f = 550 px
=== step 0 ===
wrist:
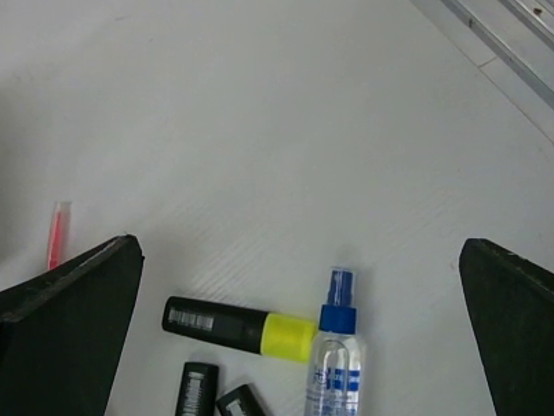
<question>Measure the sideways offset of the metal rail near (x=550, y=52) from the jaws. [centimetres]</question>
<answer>17.4cm right</answer>
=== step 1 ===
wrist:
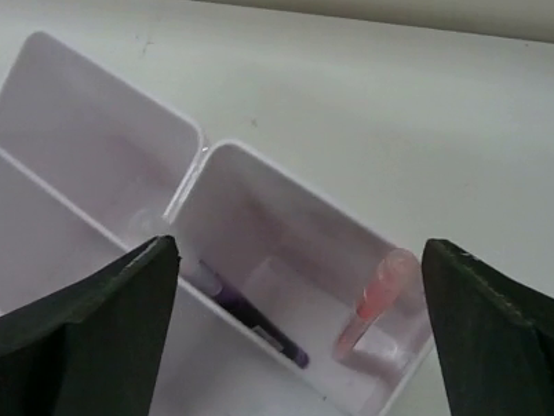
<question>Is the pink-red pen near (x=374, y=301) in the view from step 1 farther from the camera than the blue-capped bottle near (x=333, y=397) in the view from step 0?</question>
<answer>No</answer>
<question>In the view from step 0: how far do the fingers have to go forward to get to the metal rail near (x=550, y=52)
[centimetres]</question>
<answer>Approximately 22.7cm</answer>
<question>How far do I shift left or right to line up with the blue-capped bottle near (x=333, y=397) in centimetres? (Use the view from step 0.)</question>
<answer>2.1cm right</answer>
